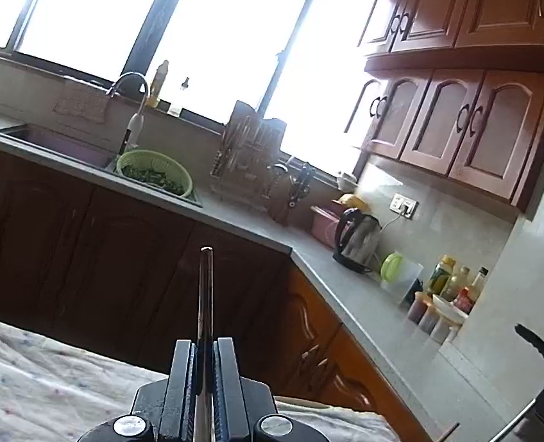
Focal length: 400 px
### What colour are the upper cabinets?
reddish brown

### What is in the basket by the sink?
leafy greens

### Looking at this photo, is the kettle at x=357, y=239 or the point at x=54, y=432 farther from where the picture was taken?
The kettle at x=357, y=239

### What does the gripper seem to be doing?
holding a long thin stick-like object upright

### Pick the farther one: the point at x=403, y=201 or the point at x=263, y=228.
The point at x=403, y=201

